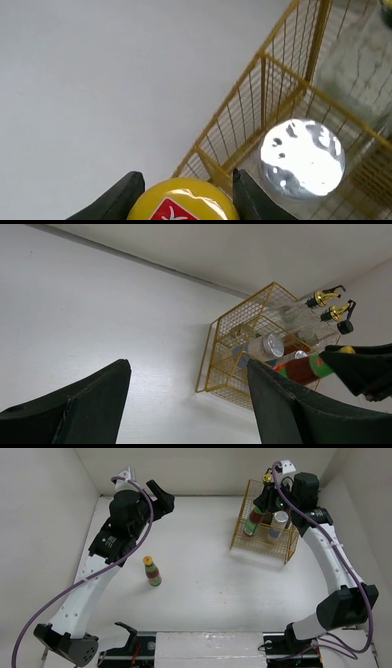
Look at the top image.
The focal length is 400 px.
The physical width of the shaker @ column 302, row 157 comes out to 6 centimeters.
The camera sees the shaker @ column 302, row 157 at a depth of 26 centimeters.
